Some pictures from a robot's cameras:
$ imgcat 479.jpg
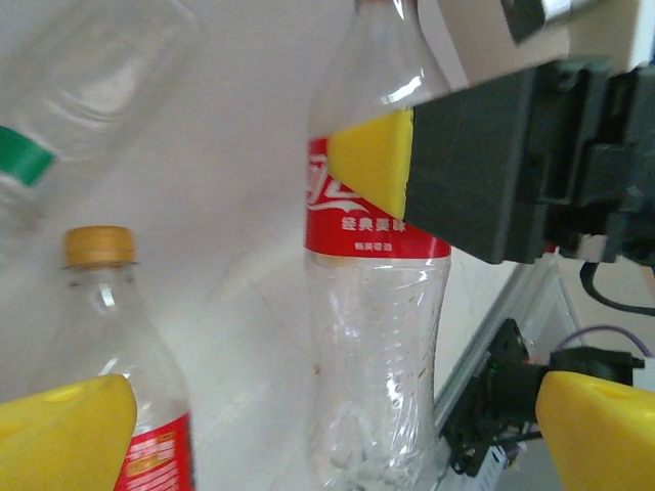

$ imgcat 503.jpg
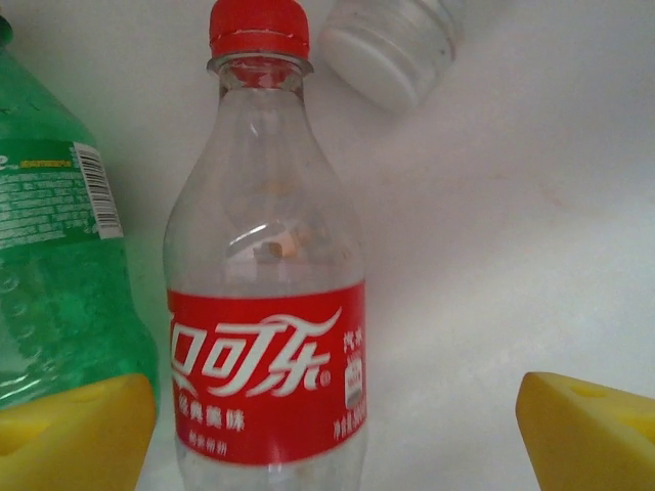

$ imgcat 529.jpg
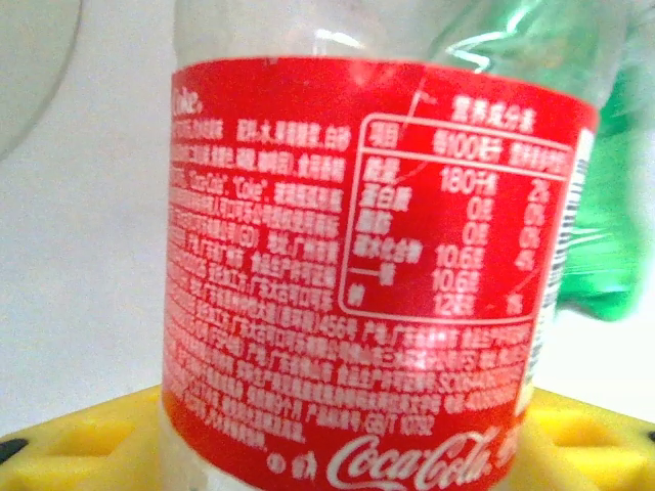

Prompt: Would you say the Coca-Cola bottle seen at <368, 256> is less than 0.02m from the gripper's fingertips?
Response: no

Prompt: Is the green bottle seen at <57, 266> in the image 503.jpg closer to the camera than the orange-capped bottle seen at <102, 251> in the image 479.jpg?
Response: yes

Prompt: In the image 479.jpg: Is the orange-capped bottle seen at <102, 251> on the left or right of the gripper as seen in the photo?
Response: left

